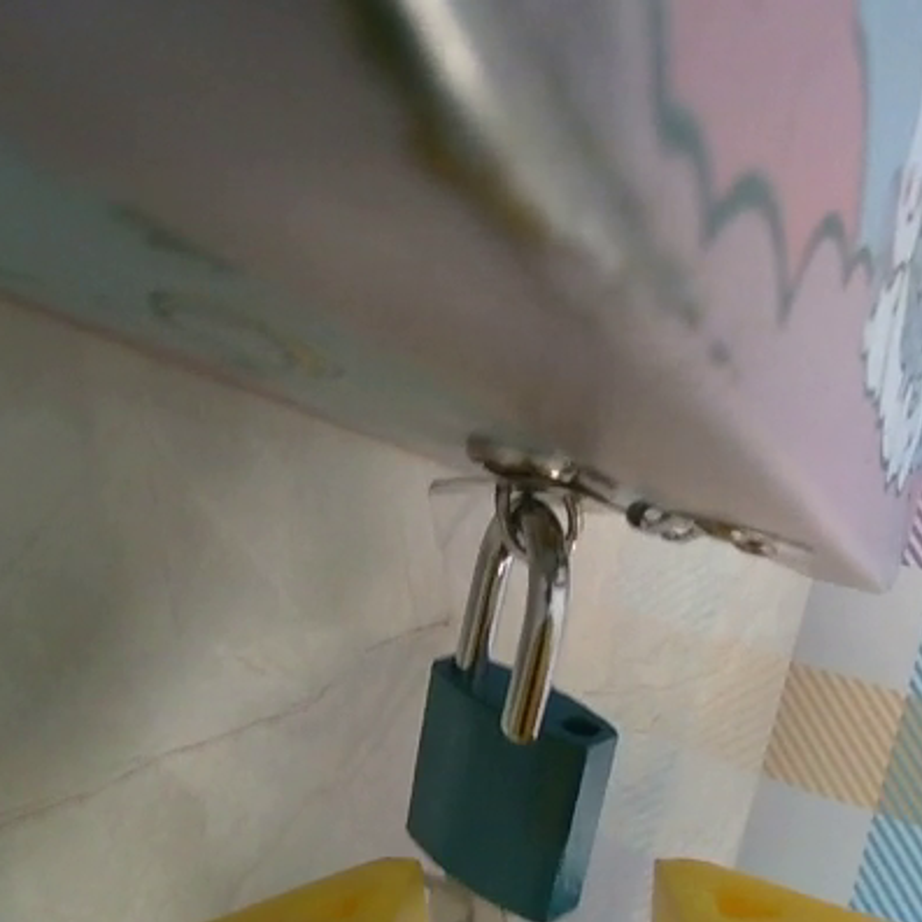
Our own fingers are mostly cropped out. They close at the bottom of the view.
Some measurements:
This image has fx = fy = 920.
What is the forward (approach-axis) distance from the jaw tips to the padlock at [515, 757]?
14mm
